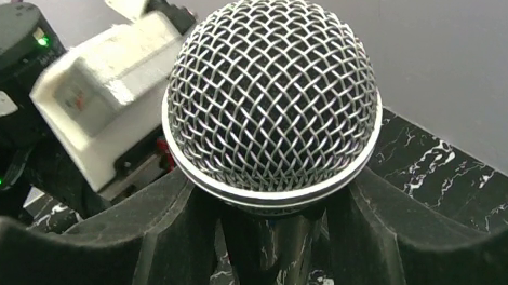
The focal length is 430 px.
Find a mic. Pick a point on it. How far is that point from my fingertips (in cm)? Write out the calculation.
Where the fingertips would meet: at (274, 149), depth: about 14.9 cm
Mic: at (271, 102), depth: about 8.4 cm
Ahead = object depth - fingertip depth = 8.4 - 14.9 = -6.5 cm
Right of the fingertips: about 0.0 cm
Down from the fingertips: about -1.8 cm
Distance = sqrt(ahead^2 + right^2 + down^2) = sqrt((-6.5)^2 + 0.0^2 + (-1.8)^2) = 6.7 cm
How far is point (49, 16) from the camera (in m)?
0.759
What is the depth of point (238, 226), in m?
0.118
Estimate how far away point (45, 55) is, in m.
0.202
